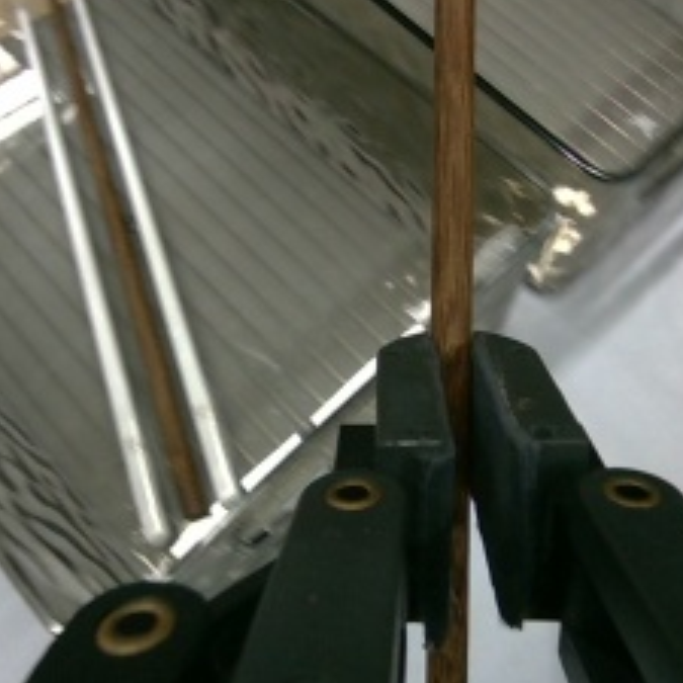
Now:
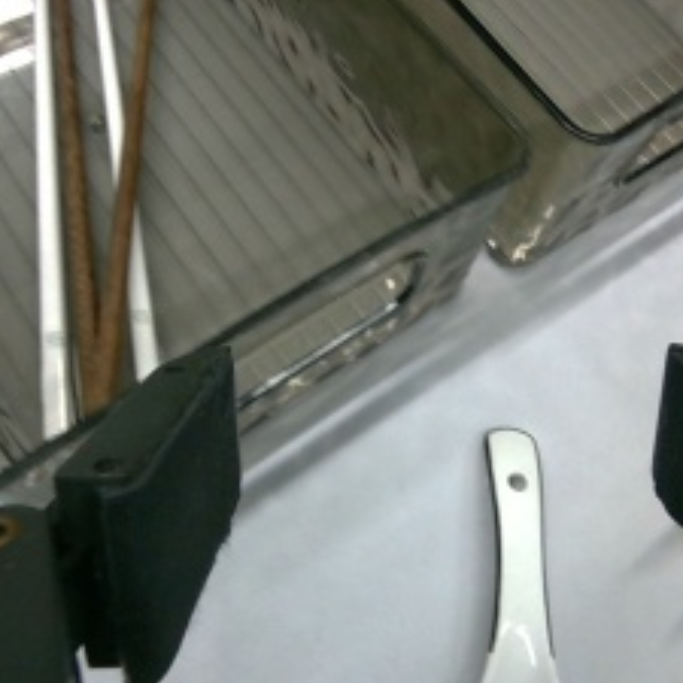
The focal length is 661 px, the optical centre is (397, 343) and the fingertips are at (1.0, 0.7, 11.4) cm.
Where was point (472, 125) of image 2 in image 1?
[496, 186]
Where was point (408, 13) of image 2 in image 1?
[412, 83]
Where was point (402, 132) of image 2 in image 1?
[420, 185]
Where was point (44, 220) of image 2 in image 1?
[97, 329]
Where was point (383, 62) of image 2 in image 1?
[390, 121]
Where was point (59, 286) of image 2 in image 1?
[126, 392]
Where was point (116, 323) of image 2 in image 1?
[181, 422]
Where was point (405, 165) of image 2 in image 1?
[427, 213]
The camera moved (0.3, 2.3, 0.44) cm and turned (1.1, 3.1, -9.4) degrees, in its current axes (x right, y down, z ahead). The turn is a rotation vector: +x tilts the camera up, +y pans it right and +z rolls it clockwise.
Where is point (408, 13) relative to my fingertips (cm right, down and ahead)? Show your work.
Same point in image 1: (412, 83)
Lens distortion: small
Corrected for the turn = (412, 83) rotated by (-1.1, -3.1, 9.4) degrees = (417, 101)
Parallax in y = 101 - 13 = 88 px
Pixels from centre = 101 - 343 = -242 px
Depth = (focal length × move down - pixels from centre × move ahead) / parallax = (661 × 2.3 - (-242) × 0.44) / 88 = (1520.3 - (-106.48)) / 88 = 1626.78 / 88 = 18.5 cm
Right of the camera = (x - centre x) × depth / focal length = (408 - 397) × 18.5 / 661 = 0.3 cm
Down from the camera = (y - centre y) × depth / focal length = (13 - 343) × 18.5 / 661 = -9.2 cm
Offset = (right, down, depth) - fingertips = (0.3, -9.2, 18.5) - (1.0, 0.7, 11.4) = (-0.7, -9.9, 7.1) cm
Between the fingers? no
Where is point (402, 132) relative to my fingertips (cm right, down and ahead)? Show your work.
Same point in image 1: (420, 185)
Lens distortion: small
Corrected for the turn = (420, 185) rotated by (-1.1, -3.1, 9.4) degrees = (409, 201)
Parallax in y = 201 - 132 = 69 px
Pixels from centre = 201 - 343 = -142 px
Depth = (focal length × move down - pixels from centre × move ahead) / parallax = (661 × 2.3 - (-142) × 0.44) / 69 = (1520.3 - (-62.48)) / 69 = 1582.78 / 69 = 22.9 cm
Right of the camera = (x - centre x) × depth / focal length = (402 - 397) × 22.9 / 661 = 0.2 cm
Down from the camera = (y - centre y) × depth / focal length = (132 - 343) × 22.9 / 661 = -7.3 cm
Offset = (right, down, depth) - fingertips = (0.2, -7.3, 22.9) - (1.0, 0.7, 11.4) = (-0.8, -8.0, 11.5) cm
Between the fingers? no
